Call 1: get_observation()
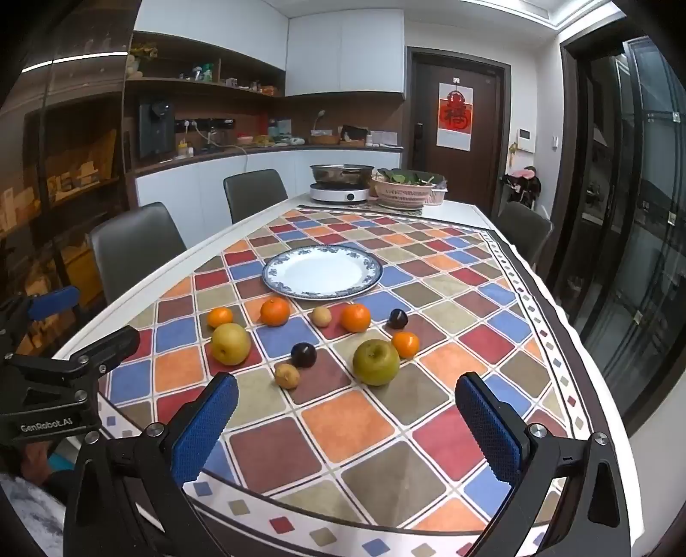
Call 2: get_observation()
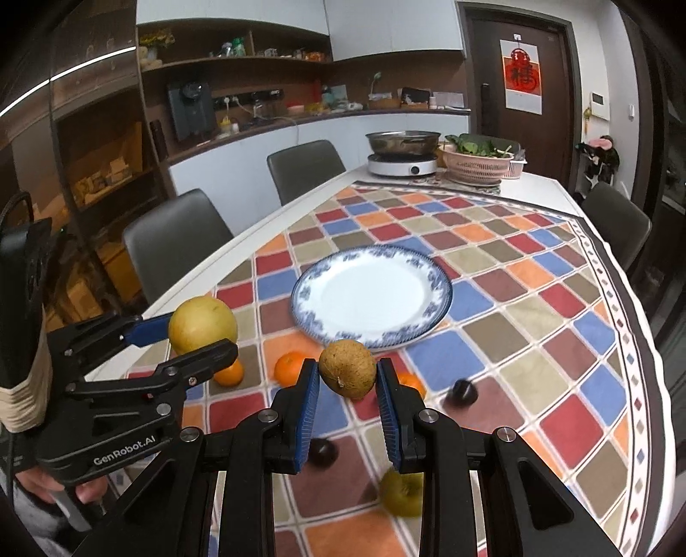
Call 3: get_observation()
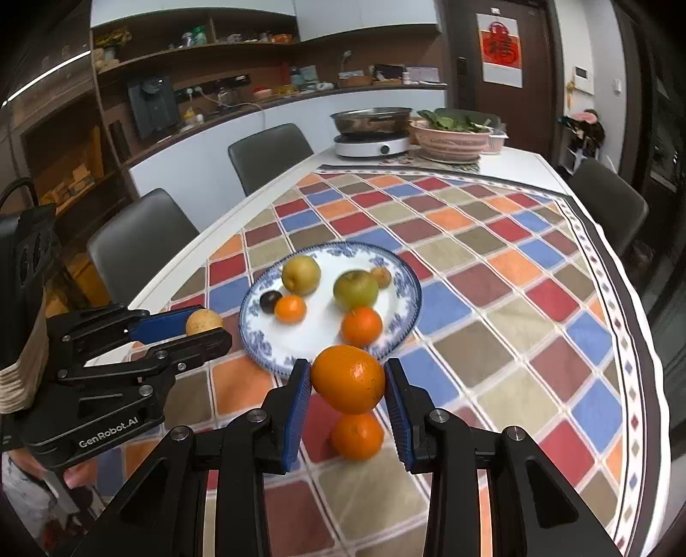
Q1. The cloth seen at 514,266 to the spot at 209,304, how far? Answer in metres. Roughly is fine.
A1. 0.44 m.

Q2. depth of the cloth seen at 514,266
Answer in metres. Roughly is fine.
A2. 0.32 m.

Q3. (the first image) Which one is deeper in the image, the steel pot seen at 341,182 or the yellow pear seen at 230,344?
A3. The steel pot.

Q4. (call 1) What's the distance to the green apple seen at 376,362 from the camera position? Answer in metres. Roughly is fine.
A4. 0.25 m.

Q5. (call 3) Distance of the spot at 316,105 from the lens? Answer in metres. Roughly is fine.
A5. 1.51 m.

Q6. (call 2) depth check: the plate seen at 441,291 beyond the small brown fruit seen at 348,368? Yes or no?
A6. Yes.

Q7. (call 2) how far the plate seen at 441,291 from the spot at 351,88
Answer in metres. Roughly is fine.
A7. 2.34 m.

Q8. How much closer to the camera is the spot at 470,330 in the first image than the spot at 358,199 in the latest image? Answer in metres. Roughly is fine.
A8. 0.16 m.

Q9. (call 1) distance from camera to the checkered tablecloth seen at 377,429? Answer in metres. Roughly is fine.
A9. 0.23 m.

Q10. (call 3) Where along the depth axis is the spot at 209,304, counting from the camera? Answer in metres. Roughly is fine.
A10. 0.35 m.

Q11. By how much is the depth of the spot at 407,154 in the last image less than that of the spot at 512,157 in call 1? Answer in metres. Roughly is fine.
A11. 1.06 m.

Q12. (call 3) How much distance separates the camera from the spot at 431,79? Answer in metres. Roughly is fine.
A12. 1.40 m.

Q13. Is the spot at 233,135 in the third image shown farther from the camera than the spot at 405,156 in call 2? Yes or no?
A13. Yes.

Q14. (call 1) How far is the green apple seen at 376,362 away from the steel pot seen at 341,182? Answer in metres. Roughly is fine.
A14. 0.87 m.

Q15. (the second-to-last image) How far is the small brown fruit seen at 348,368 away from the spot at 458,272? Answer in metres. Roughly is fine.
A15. 0.32 m.

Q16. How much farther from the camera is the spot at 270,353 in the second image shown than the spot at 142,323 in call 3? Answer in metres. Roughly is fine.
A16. 0.17 m.

